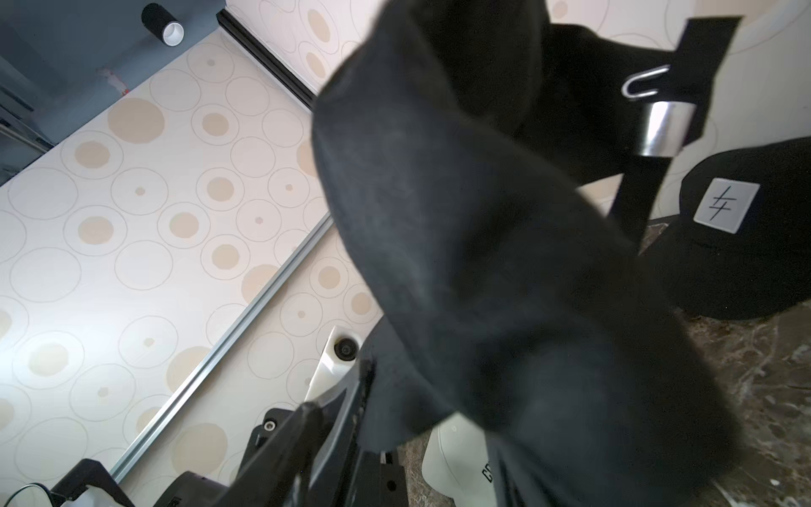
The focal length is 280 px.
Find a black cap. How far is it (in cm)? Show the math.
Position in the image: (727, 259)
Opposite edges: (726, 151), (726, 319)
Size in the image = 319 - 151 = 168 px
True size: about 18.6 cm
Distance = focal length * true size / size in the image = 280 * 18.6 / 168 = 31.0 cm
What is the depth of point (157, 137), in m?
0.669
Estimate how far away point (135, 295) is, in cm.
62.1
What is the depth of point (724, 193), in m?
0.322
